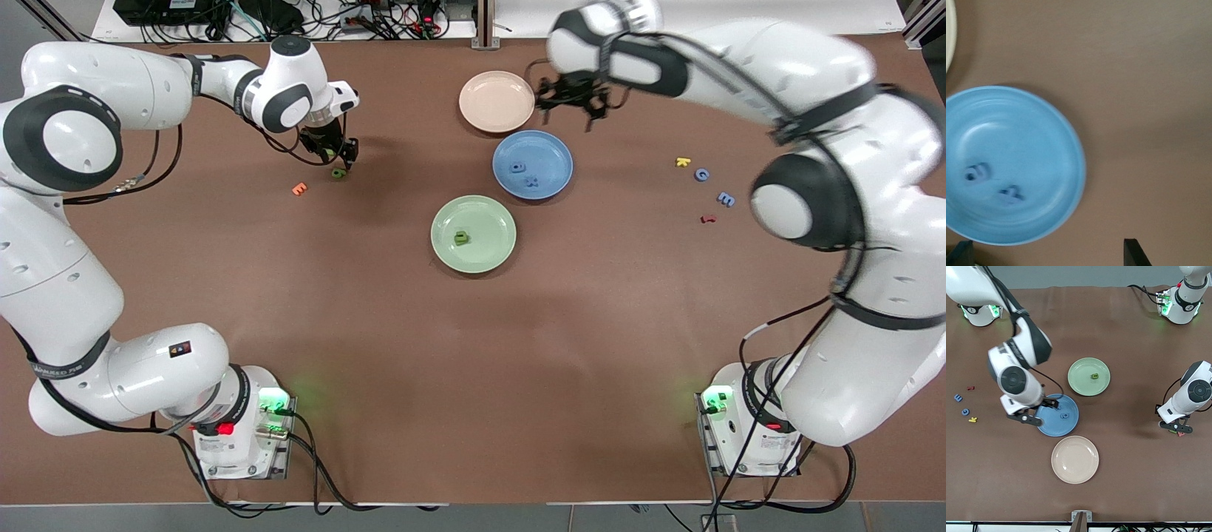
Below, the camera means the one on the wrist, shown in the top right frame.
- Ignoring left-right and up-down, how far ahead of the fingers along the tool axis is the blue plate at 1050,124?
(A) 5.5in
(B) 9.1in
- (A)
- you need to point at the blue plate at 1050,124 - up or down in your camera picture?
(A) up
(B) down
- (A)
